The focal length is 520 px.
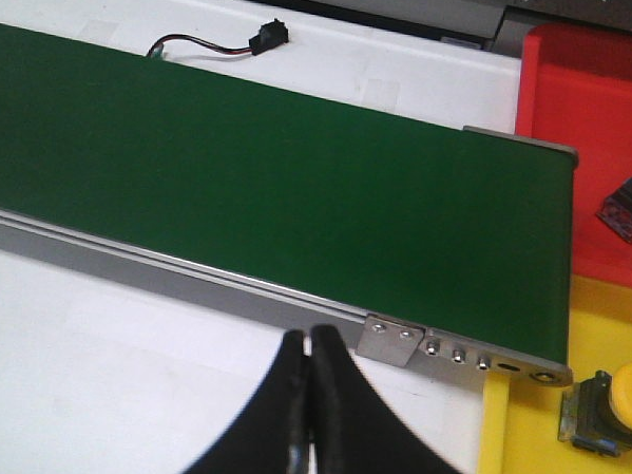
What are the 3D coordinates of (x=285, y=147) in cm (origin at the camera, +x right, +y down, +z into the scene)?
(-2.1, -6.1, 35.0)

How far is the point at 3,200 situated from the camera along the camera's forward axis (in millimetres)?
319

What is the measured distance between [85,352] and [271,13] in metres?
0.365

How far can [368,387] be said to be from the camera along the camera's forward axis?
0.285ft

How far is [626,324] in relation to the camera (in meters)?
0.368

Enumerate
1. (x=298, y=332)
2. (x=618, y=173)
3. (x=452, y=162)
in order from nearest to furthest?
(x=298, y=332), (x=452, y=162), (x=618, y=173)

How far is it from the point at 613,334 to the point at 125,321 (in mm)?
336

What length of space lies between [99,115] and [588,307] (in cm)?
36.4

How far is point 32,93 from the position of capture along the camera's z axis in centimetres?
36.4

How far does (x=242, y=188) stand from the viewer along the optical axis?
333 mm

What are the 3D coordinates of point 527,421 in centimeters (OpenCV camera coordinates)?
(13.3, 11.6, 33.5)

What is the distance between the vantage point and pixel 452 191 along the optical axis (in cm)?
33.9

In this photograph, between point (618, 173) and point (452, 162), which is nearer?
point (452, 162)

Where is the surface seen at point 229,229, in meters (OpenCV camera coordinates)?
(-0.053, -0.005, 0.317)

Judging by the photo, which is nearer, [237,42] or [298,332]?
[298,332]

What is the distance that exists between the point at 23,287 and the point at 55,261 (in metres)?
0.027

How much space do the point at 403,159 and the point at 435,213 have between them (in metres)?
0.045

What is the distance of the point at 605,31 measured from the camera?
46.1cm

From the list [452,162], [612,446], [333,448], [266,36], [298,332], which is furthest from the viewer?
[266,36]

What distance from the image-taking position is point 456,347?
29.2 cm

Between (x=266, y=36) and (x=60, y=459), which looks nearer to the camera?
(x=60, y=459)

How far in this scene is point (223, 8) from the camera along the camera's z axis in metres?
0.521

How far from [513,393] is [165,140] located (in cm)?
28.3
